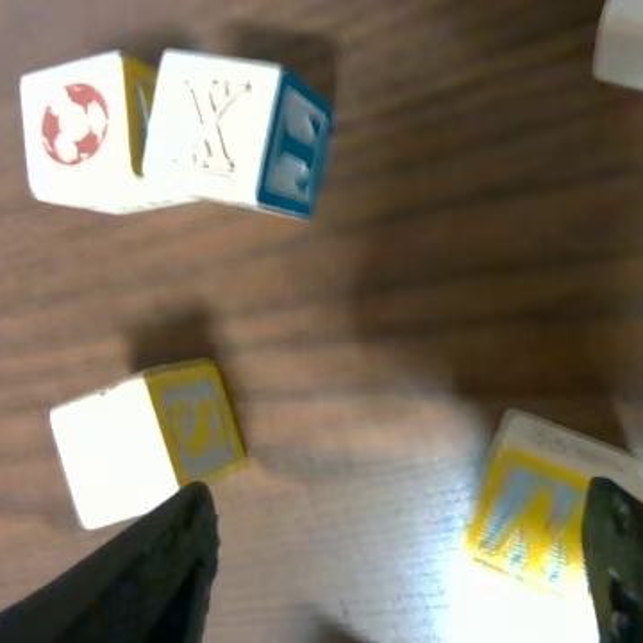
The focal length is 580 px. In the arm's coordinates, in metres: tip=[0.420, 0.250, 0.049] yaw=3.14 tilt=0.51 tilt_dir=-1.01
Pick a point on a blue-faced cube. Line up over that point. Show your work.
Blue-faced cube: pixel (242, 122)
Spot straight below the gripper: (448, 458)
Gap right in the picture ≈ -0.039 m
Gap up in the picture ≈ 0.076 m
Picture right, in the arm's axes = (cos(yaw), sin(yaw)) = (cos(3.14), sin(3.14)) = (-1.000, 0.002)
Picture up, in the arm's axes = (-sin(yaw), cos(yaw)) = (-0.002, -1.000)
Move = gap right × picture right + gap up × picture up = -0.039 × (-1.000, 0.002) + 0.076 × (-0.002, -1.000) = (0.039, -0.076) m
New position = tip + move = (0.420, 0.250) + (0.039, -0.076) = (0.459, 0.174) m
Length of the move = √(0.039² + (-0.076)²) = 0.085 m
Lined up already (within 0.02 m)? 0.085 ≥ 0.02, so no
